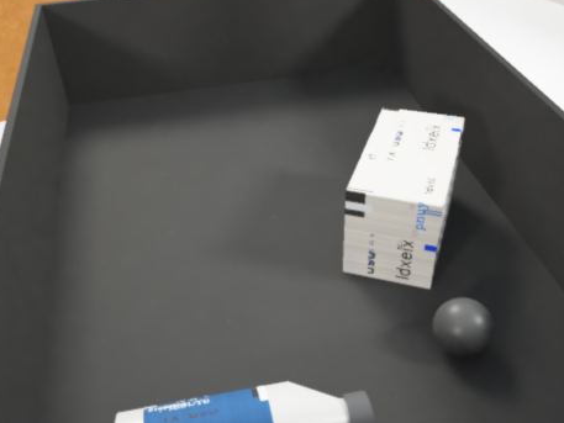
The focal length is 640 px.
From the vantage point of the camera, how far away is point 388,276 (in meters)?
0.500

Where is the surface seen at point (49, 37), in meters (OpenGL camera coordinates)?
(-0.251, 0.188, -0.701)

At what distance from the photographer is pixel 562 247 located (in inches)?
18.98

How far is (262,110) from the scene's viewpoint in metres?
0.726

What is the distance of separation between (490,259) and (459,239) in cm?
3.2

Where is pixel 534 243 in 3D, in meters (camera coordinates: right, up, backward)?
(0.203, -0.026, -0.519)

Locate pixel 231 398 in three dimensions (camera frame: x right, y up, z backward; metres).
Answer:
(-0.028, -0.105, -0.355)

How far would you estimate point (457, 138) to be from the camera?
0.513 metres

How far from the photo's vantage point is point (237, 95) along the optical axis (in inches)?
29.77

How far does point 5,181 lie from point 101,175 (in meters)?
0.201

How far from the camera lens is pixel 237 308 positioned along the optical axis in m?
0.484

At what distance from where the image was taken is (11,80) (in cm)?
147.0

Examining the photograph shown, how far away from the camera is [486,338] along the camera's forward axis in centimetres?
42.1

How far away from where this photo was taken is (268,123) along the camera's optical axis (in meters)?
0.702
